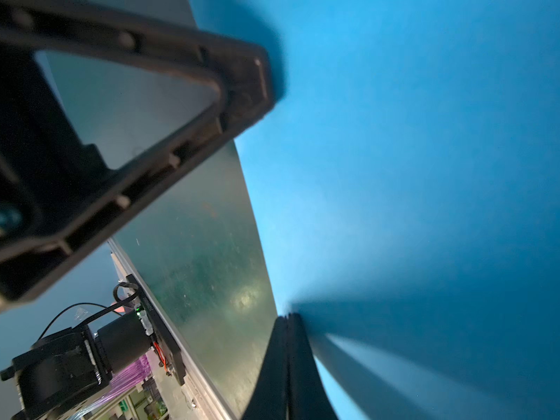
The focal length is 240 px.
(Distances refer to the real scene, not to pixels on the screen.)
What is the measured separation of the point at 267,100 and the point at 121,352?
39.4cm

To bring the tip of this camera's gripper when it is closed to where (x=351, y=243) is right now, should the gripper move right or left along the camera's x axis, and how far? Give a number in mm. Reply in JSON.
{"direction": "right", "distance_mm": 20}

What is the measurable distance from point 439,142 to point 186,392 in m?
0.41

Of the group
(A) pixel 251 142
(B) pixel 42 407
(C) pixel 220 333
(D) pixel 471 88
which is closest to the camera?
(D) pixel 471 88

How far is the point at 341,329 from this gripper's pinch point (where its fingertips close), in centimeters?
2.7

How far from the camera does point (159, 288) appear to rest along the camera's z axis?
0.28 meters

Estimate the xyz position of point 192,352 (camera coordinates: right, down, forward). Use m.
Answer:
(-0.091, 0.138, 0.255)

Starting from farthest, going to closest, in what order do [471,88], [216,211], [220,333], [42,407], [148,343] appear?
[148,343]
[42,407]
[220,333]
[216,211]
[471,88]

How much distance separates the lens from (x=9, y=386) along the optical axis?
263 millimetres

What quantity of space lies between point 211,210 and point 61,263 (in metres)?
0.07

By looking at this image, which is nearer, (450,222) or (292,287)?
(450,222)

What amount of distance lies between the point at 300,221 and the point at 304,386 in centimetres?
4.2

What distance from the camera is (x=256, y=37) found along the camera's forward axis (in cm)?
6.3

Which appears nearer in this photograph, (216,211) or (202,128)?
(202,128)

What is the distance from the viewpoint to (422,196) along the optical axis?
48 mm

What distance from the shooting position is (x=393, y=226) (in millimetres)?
55

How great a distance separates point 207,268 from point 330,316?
96 mm

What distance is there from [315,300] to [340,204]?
0.04m

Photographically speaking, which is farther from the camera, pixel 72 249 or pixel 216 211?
pixel 216 211

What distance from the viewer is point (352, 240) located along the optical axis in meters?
0.07

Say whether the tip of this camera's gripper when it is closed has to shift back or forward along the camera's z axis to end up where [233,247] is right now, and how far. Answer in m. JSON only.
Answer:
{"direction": "forward", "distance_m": 0.022}

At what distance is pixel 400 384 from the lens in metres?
0.07

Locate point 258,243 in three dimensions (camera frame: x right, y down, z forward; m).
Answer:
(-0.009, 0.013, 0.103)

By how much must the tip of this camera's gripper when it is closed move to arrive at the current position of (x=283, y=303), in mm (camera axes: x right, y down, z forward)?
(1, -9, 1)

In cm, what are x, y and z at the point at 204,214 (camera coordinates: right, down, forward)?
(-4.2, 0.2, 13.2)

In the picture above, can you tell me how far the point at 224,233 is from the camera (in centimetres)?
12.2

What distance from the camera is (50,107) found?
0.06 metres
